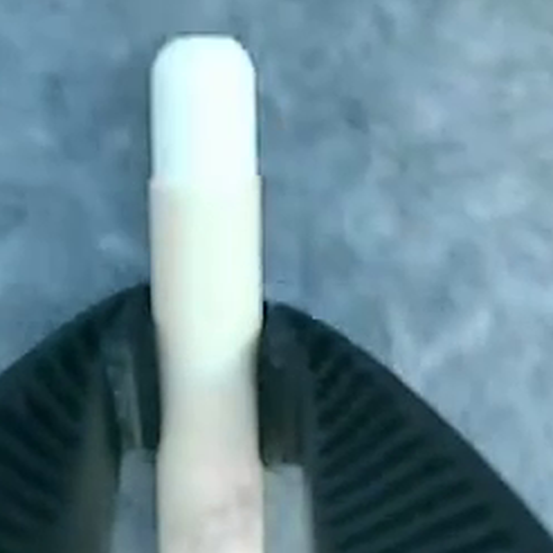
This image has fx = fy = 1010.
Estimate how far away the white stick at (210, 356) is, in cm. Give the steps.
Actual span ≈ 1.1 cm
Endpoints: (160, 358), (252, 356)
Span in the image = √((252 − 160)² + (358 − 356)²) = 92 px
Distance = focal length × actual span ÷ span in the image = 1010 × 1.1 ÷ 92 = 12.1 cm
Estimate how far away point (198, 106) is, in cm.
12.5
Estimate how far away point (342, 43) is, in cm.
13.6
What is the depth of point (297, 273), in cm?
14.1
